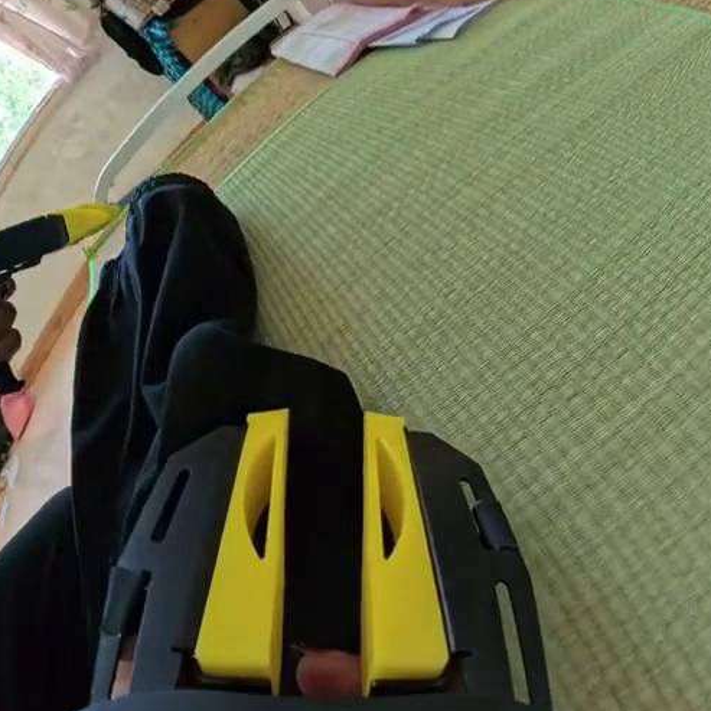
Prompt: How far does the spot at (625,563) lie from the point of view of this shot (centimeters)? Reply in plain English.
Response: The distance between the lens and the spot at (625,563) is 11.4 cm.

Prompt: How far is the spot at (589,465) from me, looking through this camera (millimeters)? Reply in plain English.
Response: The spot at (589,465) has a depth from the camera of 137 mm.

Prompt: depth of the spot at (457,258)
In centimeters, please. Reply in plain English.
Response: The distance between the lens and the spot at (457,258) is 21.6 cm.

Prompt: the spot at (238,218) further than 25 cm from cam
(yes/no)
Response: Yes

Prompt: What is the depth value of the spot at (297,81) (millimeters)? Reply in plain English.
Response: The distance between the lens and the spot at (297,81) is 487 mm.

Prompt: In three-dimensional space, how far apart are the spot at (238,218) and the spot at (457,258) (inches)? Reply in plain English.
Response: Measured in 3D, the distance from the spot at (238,218) to the spot at (457,258) is 9.8 in.

